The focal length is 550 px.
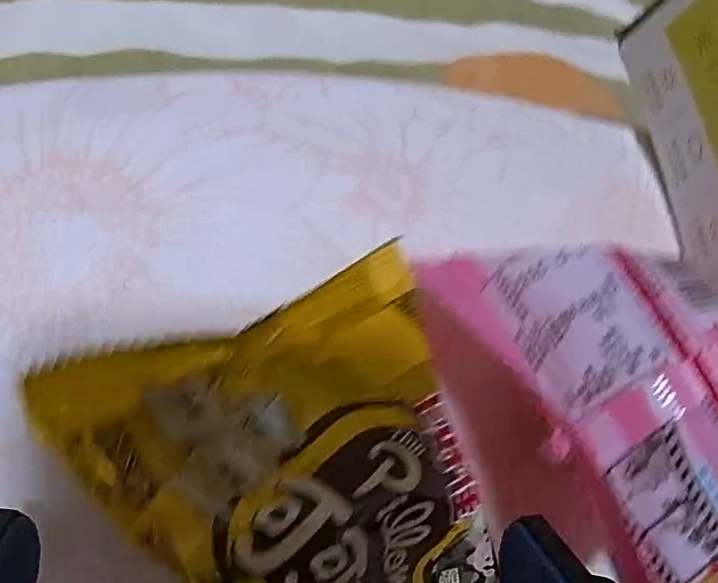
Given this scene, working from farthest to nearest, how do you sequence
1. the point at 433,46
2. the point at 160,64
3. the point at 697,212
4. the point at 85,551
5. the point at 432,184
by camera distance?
the point at 433,46 → the point at 160,64 → the point at 697,212 → the point at 432,184 → the point at 85,551

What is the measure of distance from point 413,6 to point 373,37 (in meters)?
0.07

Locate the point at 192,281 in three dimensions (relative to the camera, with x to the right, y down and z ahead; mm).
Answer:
(-41, -3, 132)

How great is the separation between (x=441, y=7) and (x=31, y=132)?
0.43m

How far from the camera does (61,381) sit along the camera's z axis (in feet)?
0.37

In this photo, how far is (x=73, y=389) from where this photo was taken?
11.2 centimetres

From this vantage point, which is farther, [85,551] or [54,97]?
[54,97]

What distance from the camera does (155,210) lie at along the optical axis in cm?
13.4

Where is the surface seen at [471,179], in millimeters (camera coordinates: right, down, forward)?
(37, -36, 173)

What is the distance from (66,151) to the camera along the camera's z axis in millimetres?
130

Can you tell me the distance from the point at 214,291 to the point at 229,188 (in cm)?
2.9

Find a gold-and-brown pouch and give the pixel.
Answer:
[324,538]

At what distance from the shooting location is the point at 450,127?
0.583ft

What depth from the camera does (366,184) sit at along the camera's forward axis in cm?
15.8

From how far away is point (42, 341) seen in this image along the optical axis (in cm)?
11.5

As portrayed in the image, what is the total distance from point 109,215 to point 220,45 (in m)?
0.29

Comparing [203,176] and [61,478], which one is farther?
[203,176]

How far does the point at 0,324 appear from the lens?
112mm
